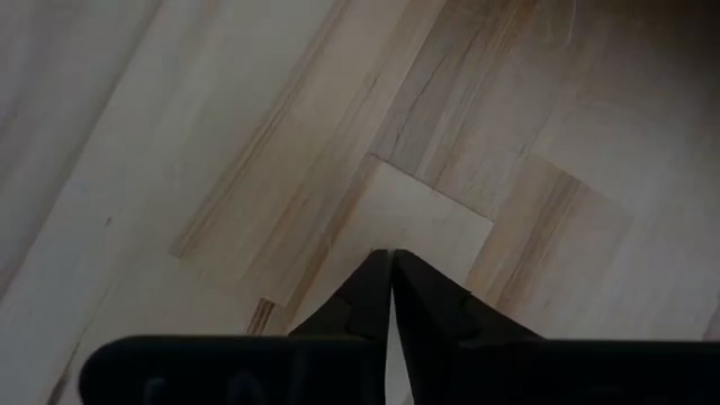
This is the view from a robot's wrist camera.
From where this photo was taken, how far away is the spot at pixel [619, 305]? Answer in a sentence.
That's 4.5 in.
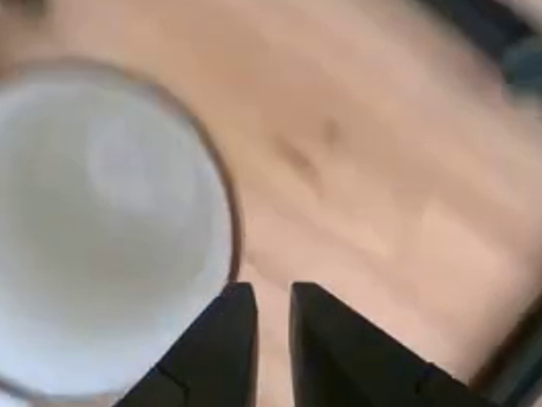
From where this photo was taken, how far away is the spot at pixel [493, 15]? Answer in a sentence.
That's 11.0 in.
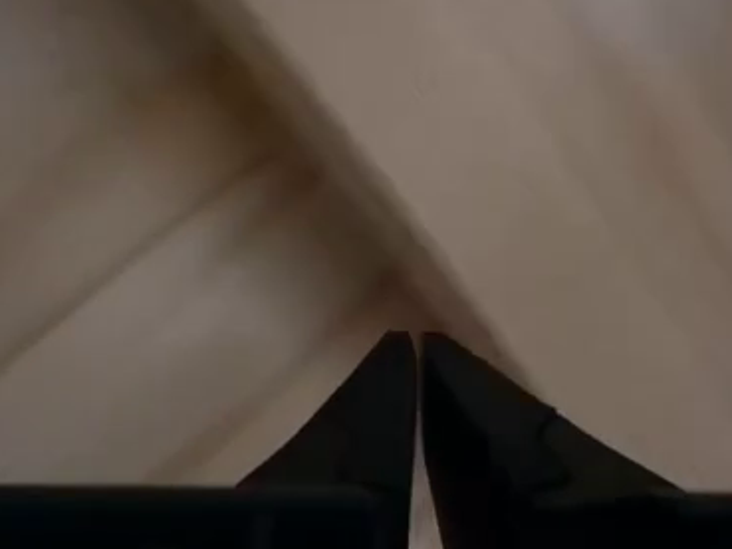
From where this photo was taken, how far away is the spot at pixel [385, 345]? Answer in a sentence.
That's 3.8 in.
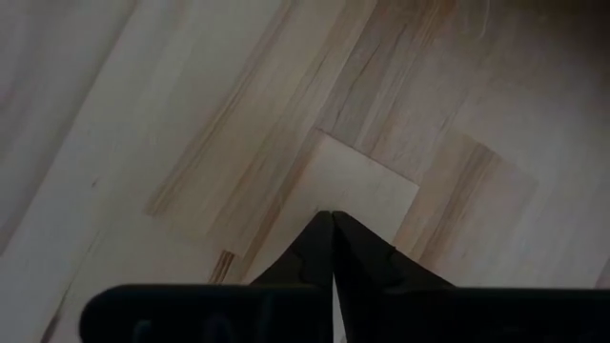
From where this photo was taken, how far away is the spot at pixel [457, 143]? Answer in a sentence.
That's 4.2 in.
